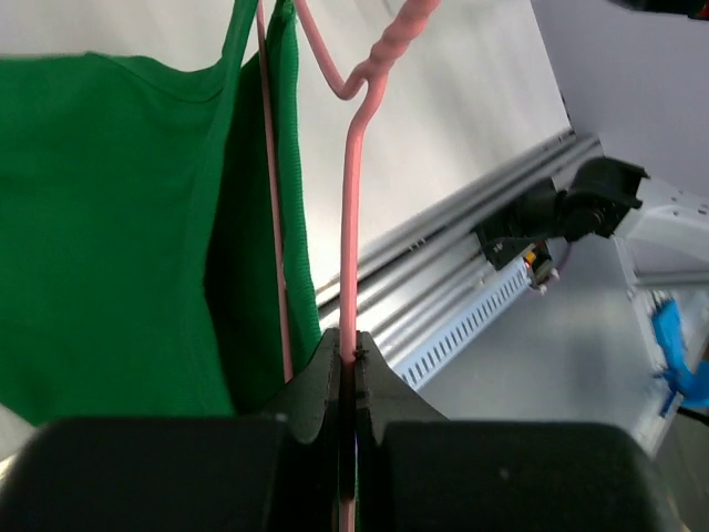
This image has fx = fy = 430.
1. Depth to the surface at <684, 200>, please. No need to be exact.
about 47cm
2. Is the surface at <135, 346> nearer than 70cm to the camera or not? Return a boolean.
true
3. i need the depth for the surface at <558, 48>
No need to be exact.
about 76cm
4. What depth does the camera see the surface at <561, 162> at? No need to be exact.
about 70cm
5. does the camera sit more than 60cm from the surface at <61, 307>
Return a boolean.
false
